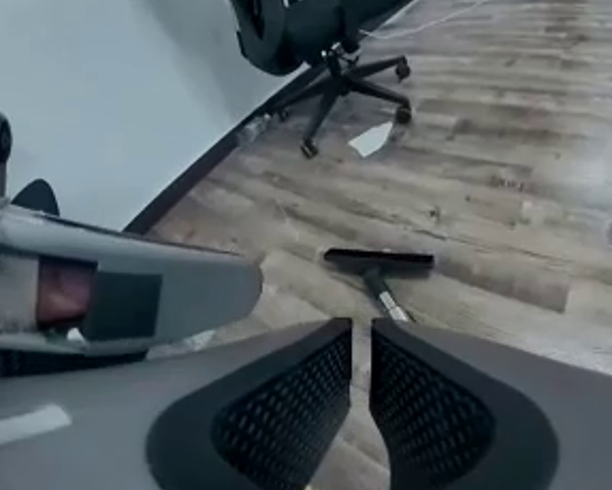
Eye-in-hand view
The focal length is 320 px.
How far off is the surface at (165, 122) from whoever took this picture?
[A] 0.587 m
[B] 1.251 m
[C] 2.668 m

[B]

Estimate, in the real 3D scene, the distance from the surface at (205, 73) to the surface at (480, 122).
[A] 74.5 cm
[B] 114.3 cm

[B]

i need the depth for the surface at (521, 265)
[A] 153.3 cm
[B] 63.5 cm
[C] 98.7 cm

[B]

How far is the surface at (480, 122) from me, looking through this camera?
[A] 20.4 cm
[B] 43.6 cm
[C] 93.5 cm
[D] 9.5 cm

[C]

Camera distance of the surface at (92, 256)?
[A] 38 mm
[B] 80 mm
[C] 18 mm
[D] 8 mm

[B]

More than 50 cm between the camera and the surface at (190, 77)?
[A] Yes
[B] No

[A]

